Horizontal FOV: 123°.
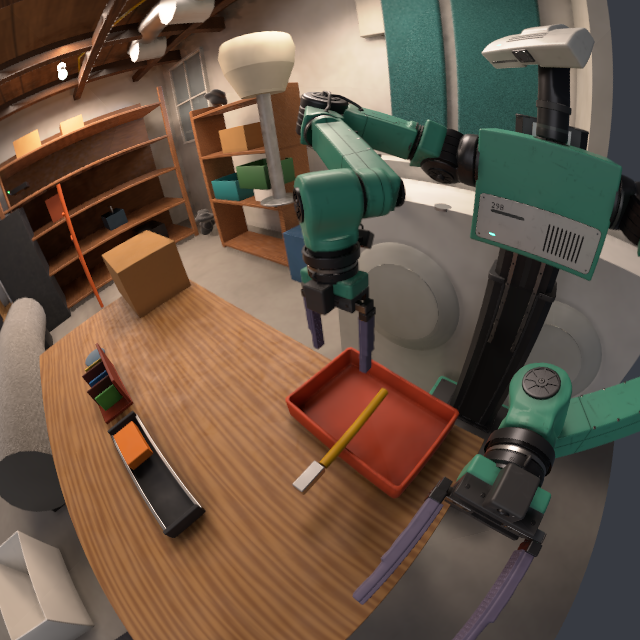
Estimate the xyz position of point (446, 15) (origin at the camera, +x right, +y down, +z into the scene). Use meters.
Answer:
(0.761, -1.832, 0.985)

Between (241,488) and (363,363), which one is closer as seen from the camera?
(363,363)

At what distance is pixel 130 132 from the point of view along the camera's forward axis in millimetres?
2922

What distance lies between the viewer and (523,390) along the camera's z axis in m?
0.23

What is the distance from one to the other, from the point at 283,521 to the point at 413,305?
944mm

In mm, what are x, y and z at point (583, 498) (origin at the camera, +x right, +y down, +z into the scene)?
(1210, 820, 797)

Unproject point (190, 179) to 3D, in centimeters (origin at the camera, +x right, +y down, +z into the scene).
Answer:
(-202.1, -219.3, 397.8)

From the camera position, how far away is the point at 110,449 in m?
0.50

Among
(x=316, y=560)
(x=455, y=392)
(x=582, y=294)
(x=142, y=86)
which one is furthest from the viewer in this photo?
(x=142, y=86)

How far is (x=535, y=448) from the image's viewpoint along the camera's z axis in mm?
179

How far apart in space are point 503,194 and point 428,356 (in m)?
0.97

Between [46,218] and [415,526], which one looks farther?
[46,218]

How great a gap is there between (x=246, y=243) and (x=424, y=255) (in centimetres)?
236.6

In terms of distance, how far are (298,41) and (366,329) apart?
2.64 m

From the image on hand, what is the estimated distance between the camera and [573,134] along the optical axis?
0.35 metres

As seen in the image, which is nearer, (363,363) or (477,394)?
(363,363)

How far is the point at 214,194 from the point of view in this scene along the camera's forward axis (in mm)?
2759

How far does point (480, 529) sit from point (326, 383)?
0.99 meters

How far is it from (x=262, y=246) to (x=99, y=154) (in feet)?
9.07

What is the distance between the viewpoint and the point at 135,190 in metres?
3.37

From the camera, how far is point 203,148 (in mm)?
2436

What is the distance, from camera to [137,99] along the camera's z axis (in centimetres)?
283.4

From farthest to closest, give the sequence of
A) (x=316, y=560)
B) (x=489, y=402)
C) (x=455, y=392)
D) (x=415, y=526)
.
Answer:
(x=455, y=392), (x=489, y=402), (x=316, y=560), (x=415, y=526)
